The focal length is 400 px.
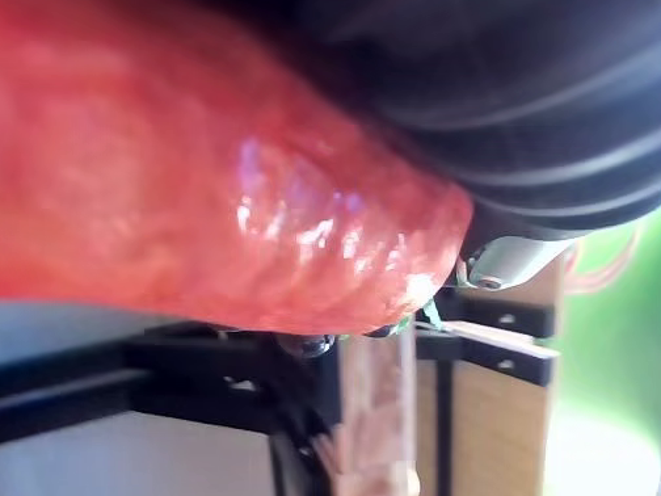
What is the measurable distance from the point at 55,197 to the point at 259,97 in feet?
0.152

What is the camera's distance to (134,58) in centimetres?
6.6

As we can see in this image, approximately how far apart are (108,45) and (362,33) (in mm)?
41

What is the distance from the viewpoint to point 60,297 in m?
0.070

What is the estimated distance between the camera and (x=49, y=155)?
0.221 ft

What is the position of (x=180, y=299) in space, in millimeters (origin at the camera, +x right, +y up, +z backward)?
(-29, -10, -76)

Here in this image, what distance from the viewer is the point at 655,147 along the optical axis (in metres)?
0.070

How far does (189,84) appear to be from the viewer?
72mm

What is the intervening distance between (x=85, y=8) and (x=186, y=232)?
3.9 cm

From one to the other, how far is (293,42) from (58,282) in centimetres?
6.3

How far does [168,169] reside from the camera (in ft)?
0.276

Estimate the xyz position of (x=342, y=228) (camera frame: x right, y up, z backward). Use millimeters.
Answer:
(3, 4, -80)

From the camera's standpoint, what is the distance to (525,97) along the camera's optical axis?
0.064 meters

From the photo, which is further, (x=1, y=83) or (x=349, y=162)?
(x=349, y=162)

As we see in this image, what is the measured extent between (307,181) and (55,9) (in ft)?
0.148

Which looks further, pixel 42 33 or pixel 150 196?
pixel 150 196

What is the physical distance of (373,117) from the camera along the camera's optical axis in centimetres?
8.0

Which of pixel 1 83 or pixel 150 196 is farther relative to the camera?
pixel 150 196

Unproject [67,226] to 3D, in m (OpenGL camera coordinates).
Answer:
(-0.054, 0.004, -0.081)

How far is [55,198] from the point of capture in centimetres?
8.1

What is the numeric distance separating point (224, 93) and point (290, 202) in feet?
0.073
